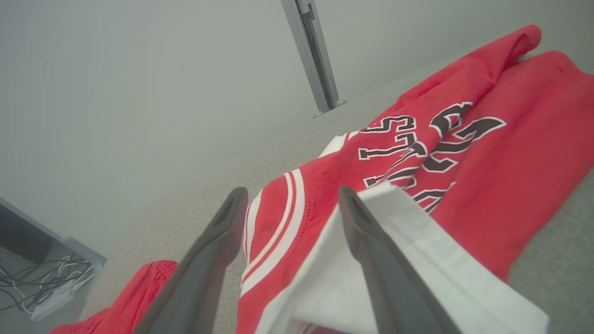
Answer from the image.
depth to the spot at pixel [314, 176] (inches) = 8.2
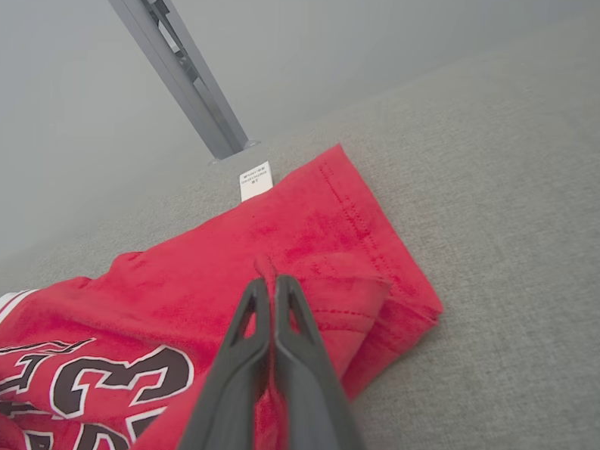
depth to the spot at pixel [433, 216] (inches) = 7.8
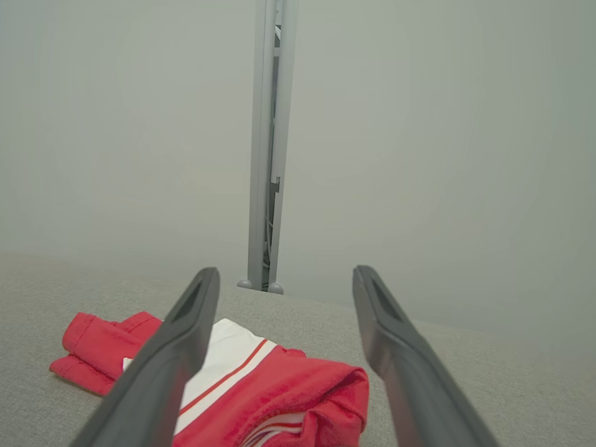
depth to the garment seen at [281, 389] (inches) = 7.9
